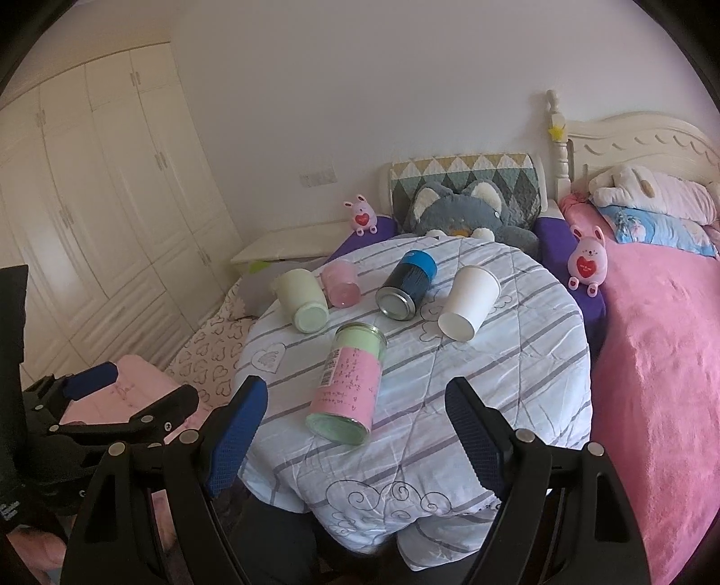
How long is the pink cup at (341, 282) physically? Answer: 3.4 inches
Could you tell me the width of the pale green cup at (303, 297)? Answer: 2.8 inches
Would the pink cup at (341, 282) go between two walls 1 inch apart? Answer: no
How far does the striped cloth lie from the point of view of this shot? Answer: 10.5 inches
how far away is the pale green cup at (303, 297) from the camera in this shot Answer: 17.2 inches
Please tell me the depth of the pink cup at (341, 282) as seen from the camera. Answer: 18.1 inches
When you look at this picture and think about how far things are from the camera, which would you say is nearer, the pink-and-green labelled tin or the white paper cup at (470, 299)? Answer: the pink-and-green labelled tin
